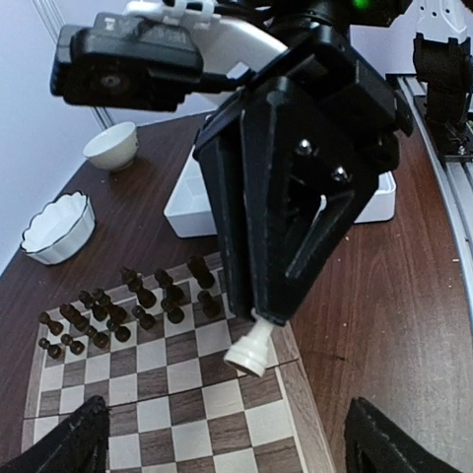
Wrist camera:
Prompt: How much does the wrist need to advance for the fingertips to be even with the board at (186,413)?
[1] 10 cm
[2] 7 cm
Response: [1]

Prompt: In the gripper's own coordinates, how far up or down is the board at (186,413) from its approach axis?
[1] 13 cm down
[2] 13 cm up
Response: [1]

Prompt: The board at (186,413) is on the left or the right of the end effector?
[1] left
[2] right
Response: [1]

